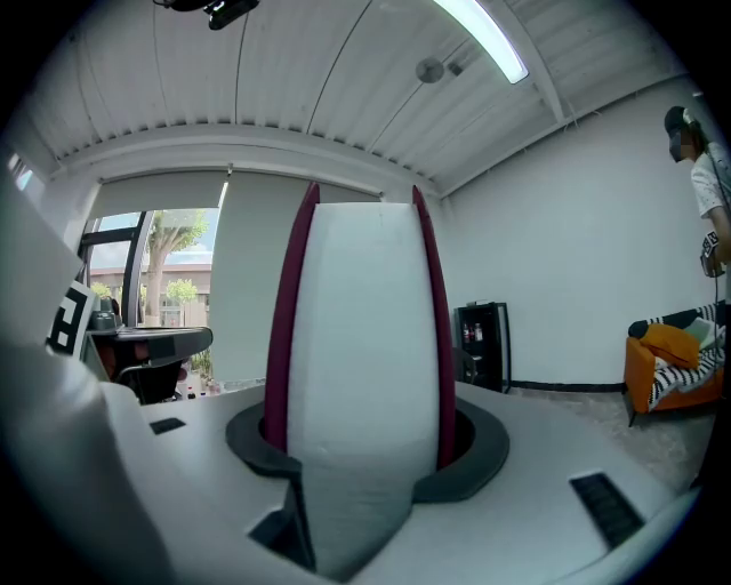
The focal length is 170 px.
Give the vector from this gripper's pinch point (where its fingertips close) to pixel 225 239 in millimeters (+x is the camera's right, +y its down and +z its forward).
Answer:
(-1162, -488, 1079)

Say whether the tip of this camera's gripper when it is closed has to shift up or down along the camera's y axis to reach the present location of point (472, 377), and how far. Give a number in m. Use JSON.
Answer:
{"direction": "down", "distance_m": 0.667}

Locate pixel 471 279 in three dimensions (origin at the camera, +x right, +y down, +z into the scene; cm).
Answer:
(142.5, -15.9, 210.5)

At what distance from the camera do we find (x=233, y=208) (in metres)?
1.235

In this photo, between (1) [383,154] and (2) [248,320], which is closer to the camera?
(2) [248,320]

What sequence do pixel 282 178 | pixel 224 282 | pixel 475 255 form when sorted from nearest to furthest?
pixel 224 282
pixel 282 178
pixel 475 255

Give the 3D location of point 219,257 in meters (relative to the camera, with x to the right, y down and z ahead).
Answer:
(-1.180, -0.273, 1.149)

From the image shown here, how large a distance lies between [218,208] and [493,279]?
3.026 m

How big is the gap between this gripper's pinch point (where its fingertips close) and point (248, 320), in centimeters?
144.4

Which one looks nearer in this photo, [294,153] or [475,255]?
[294,153]

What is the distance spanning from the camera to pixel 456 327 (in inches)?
73.45

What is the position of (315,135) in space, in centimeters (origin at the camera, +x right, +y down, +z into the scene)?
(-51.8, -164.2, 141.5)

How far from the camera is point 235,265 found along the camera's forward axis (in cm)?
121.1

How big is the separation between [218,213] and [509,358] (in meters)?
3.336

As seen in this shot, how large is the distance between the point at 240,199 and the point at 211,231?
1.272 feet

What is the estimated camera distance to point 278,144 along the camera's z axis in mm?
1259

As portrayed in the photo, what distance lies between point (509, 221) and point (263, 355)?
2.898 metres

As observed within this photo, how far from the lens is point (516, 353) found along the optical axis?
1.556 m

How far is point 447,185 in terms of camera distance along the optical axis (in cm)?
215.8

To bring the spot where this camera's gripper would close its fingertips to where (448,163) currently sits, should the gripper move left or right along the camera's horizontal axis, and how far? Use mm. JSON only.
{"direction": "right", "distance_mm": 1127}

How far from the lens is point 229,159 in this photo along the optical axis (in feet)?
3.690

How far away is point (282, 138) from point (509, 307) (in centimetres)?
302.0

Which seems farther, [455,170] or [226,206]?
[455,170]

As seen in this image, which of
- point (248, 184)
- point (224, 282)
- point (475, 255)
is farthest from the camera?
point (475, 255)

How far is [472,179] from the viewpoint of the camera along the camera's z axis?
1.958 m

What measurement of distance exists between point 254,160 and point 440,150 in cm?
208.2

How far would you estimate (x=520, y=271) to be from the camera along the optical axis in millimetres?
1558
